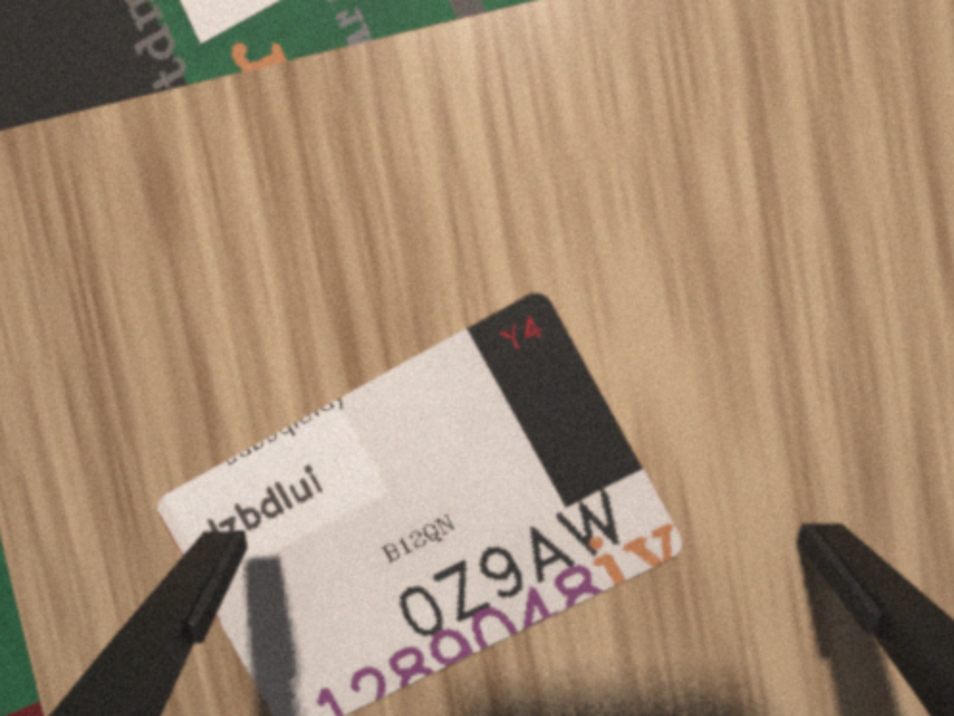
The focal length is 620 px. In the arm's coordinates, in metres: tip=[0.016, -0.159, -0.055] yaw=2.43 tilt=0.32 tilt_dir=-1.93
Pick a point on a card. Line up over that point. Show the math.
Card: at (425, 517)
Spot straight below the gripper: (525, 521)
Offset right in the picture: about -0.018 m
Offset up in the picture: about 0.000 m
Picture right, in the arm's axes = (cos(yaw), sin(yaw)) = (cos(2.43), sin(2.43)) = (-0.757, 0.653)
Picture up, in the arm's axes = (-sin(yaw), cos(yaw)) = (-0.653, -0.757)
Move = offset right * picture right + offset up * picture up = -0.018 * (-0.757, 0.653) + 0.000 * (-0.653, -0.757) = (0.014, -0.012) m
New position = tip + move = (0.016, -0.159) + (0.014, -0.012) = (0.030, -0.171) m
Distance to move = sqrt(0.014^2 + (-0.012)^2) = 0.018 m
Already lined up (within 0.02 m)? 0.018 < 0.02, so yes
